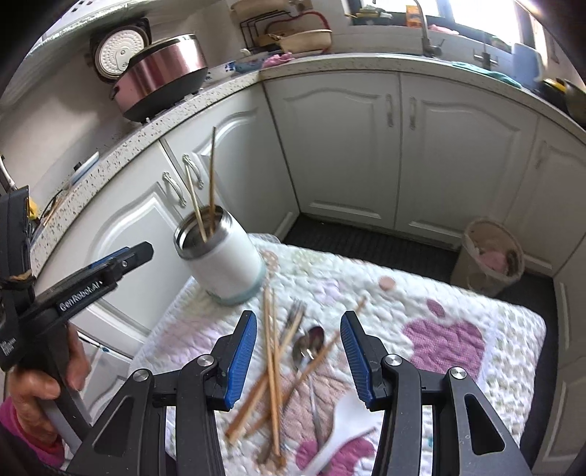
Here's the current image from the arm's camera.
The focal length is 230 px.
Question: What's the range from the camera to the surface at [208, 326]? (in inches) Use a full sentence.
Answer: In camera coordinates, the surface at [208, 326] has a depth of 12.7 inches.

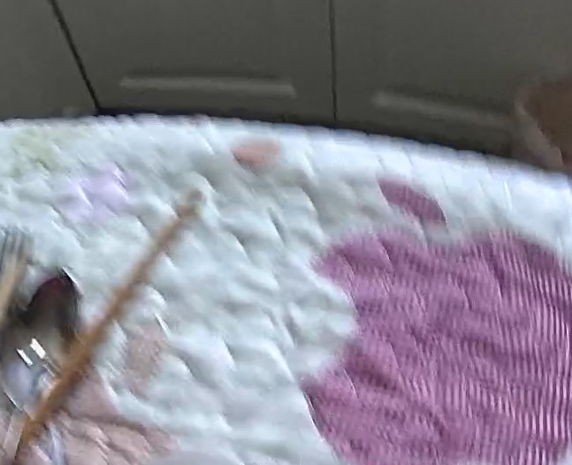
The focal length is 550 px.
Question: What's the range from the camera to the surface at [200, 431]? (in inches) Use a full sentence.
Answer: In camera coordinates, the surface at [200, 431] has a depth of 7.6 inches.

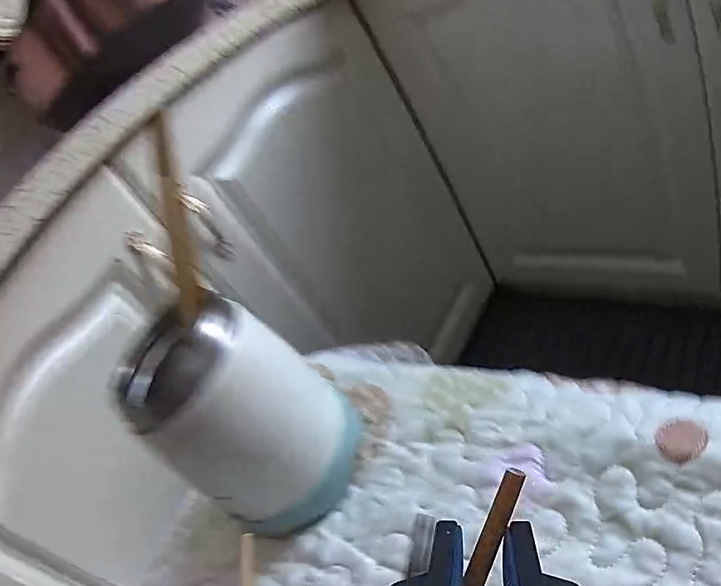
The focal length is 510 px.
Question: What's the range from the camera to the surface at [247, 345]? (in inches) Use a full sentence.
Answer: In camera coordinates, the surface at [247, 345] has a depth of 10.0 inches.

